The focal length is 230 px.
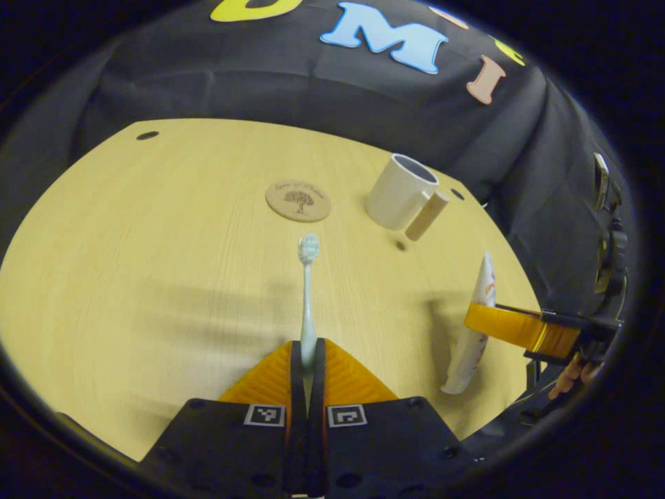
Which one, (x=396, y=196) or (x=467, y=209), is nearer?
(x=396, y=196)

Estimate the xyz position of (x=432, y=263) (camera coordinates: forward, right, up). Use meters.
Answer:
(0.316, 0.154, -0.023)

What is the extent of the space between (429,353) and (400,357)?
44 mm

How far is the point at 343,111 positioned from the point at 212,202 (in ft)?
1.973

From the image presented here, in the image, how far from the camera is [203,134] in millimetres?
367

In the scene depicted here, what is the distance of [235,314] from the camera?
16.3 cm

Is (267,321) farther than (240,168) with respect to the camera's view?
No

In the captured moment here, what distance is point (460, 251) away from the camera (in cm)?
38.1

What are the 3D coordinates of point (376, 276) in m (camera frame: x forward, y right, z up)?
(0.252, 0.052, -0.036)

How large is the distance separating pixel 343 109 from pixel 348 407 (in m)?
0.787

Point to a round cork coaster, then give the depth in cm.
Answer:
(299, 201), 29.4 cm

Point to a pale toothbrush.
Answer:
(308, 277)

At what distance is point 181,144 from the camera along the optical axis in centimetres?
31.5

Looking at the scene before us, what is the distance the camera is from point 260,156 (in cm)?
35.7

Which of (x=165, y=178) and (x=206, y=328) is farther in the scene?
(x=165, y=178)

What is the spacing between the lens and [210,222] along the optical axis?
0.217m

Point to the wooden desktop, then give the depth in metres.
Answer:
(142, 277), 0.145 metres

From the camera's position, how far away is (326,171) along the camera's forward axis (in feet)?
1.285

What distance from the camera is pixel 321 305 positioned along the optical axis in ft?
0.662

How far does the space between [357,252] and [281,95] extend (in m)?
0.633

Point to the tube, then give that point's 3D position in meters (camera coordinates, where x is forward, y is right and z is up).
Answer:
(466, 357), at (0.154, 0.128, -0.111)
